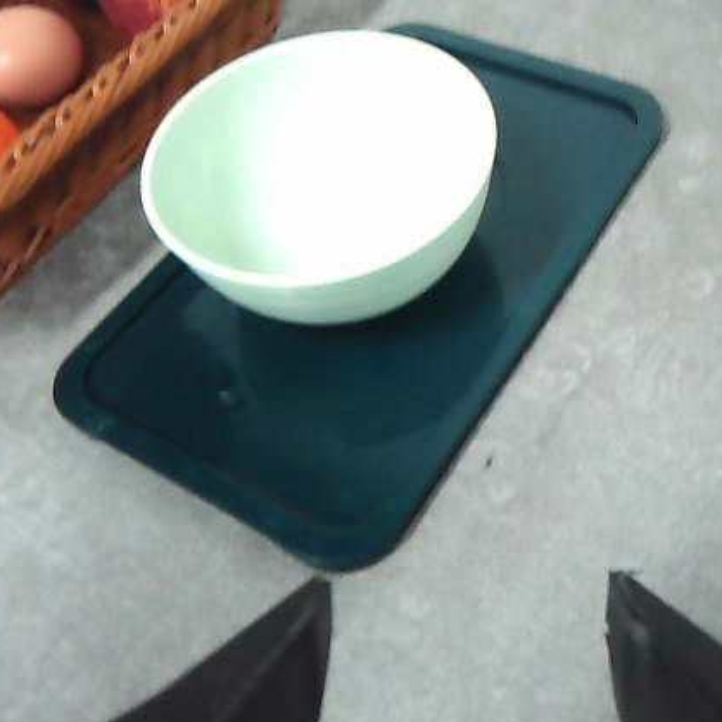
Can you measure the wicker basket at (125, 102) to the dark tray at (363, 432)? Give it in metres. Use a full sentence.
Going straight from the wicker basket at (125, 102) to the dark tray at (363, 432) covers 0.189 metres.
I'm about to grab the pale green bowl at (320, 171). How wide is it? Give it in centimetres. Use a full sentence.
In reality, the pale green bowl at (320, 171) is 12.8 centimetres wide.
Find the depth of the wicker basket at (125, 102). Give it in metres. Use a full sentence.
The distance from the camera to the wicker basket at (125, 102) is 0.347 metres.
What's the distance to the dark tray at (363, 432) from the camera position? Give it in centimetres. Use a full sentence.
Measured from the camera, the dark tray at (363, 432) is 29.8 centimetres away.
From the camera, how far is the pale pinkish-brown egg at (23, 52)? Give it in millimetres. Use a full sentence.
From the lens, the pale pinkish-brown egg at (23, 52) is about 375 millimetres away.
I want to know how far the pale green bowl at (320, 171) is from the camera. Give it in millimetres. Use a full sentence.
The pale green bowl at (320, 171) appears at a camera distance of 349 millimetres.
